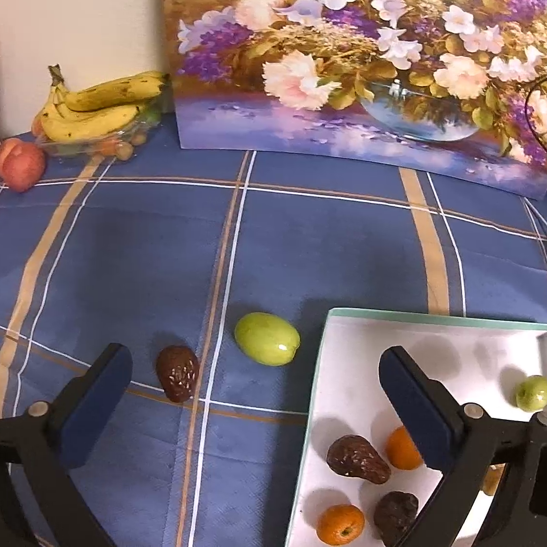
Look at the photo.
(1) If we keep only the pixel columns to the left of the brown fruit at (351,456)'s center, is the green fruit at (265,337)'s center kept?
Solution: Yes
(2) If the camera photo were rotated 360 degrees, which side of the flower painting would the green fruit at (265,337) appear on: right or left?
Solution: Left
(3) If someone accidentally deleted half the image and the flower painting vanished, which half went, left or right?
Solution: Right
